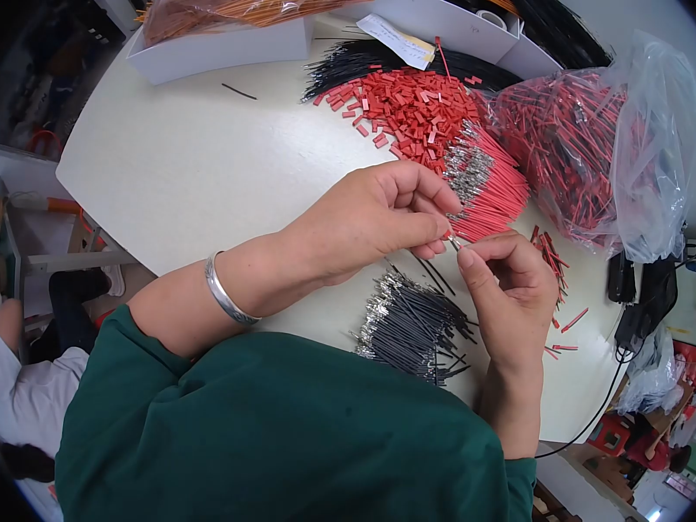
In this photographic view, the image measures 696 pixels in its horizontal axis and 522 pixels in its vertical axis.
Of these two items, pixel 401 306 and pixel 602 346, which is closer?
pixel 401 306

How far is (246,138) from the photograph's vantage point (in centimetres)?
24.5

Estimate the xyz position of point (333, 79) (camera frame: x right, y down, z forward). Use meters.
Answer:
(-0.017, -0.193, 0.237)

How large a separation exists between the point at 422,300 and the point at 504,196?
0.458ft

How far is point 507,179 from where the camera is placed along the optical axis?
230 millimetres

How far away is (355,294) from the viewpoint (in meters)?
0.26

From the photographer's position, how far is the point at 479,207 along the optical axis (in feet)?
0.81

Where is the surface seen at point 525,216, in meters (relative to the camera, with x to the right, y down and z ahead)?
(0.211, -0.053, 0.263)

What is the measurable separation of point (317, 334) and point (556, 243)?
31.5 cm

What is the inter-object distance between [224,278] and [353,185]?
0.377 ft

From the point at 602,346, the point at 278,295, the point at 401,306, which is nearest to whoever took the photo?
the point at 278,295

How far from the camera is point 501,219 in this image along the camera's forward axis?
0.25 metres

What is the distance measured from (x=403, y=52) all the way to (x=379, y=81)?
52mm

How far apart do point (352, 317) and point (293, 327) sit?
0.06 metres

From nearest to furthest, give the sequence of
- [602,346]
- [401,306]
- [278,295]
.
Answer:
[278,295] < [401,306] < [602,346]

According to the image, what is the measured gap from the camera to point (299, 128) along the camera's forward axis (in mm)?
248

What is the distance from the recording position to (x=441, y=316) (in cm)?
24.8

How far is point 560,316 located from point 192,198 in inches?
18.79

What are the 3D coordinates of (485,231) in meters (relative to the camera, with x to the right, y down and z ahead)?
(0.147, -0.032, 0.259)

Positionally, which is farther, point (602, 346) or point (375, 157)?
point (602, 346)

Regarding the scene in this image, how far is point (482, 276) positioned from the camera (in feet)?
0.59

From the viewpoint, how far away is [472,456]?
0.17 meters
